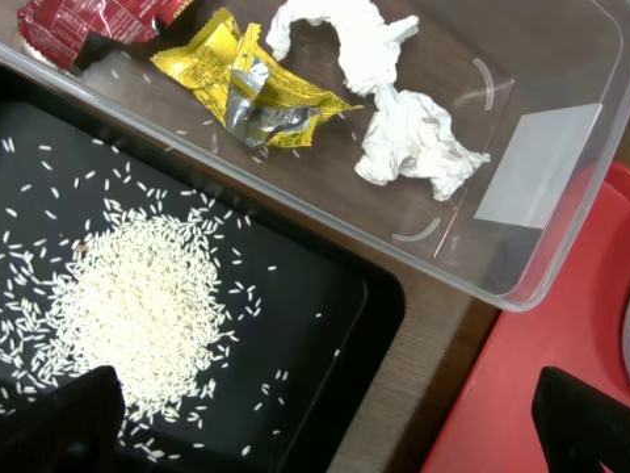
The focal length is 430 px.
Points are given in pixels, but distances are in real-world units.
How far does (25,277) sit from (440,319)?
270mm

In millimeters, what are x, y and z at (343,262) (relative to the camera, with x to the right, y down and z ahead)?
(19, 17, 286)

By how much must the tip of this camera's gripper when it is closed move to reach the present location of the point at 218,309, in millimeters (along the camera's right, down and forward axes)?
(-64, 12, 177)

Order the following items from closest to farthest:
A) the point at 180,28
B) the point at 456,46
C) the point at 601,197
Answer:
the point at 180,28 < the point at 456,46 < the point at 601,197

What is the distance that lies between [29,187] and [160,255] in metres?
0.079

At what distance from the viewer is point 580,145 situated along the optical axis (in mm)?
236

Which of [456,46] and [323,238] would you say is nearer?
[323,238]

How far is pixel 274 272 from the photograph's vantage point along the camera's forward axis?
0.917 feet

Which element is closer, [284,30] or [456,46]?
[284,30]

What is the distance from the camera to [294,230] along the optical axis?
275 millimetres

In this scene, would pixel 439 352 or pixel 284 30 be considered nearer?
pixel 284 30

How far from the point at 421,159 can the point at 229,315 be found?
161 mm

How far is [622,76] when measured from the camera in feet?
0.759

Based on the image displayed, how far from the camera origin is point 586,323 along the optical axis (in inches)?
13.76

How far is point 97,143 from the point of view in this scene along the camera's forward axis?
0.813ft

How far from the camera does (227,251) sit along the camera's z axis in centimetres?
27.1

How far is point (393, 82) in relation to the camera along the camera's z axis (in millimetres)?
264

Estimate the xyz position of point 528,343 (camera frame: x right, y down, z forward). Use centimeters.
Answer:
(17.3, 8.7, 33.6)

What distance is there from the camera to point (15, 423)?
0.069m

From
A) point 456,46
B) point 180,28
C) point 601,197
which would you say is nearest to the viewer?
point 180,28

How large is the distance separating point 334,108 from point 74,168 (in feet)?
0.498

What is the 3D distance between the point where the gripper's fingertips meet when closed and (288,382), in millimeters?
205

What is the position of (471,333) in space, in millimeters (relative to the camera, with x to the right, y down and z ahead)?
(121, 75, 324)

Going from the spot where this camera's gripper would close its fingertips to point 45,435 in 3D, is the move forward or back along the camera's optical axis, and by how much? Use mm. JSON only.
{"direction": "back", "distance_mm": 23}

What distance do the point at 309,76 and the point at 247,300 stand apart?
149 mm

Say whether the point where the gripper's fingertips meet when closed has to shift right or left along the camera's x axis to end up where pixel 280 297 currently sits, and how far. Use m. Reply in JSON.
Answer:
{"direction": "left", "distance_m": 0.026}

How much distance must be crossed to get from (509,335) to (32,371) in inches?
12.91
